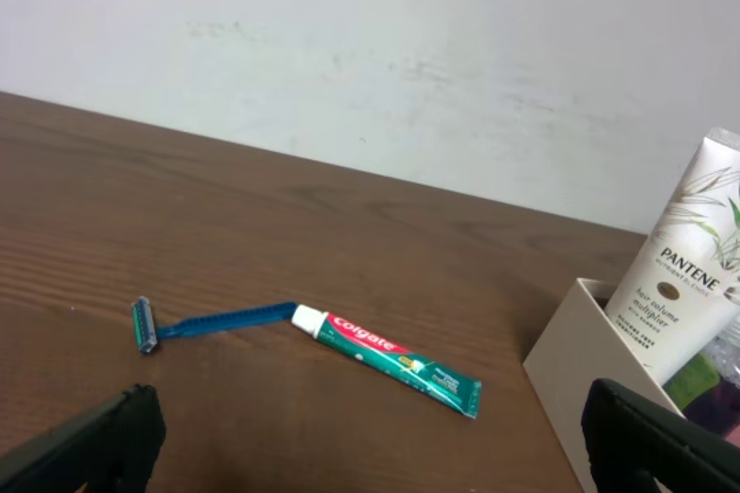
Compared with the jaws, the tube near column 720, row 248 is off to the right.
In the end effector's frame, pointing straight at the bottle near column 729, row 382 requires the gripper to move down.
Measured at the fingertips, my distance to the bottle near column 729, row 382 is 27.0 centimeters.
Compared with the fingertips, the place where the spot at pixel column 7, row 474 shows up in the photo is lower.
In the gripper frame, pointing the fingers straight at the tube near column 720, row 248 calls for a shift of 18.9 centimeters to the right and 3.1 centimeters down.
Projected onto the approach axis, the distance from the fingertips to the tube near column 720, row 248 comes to 13.9 centimeters.
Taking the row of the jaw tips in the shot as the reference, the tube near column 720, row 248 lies above it.
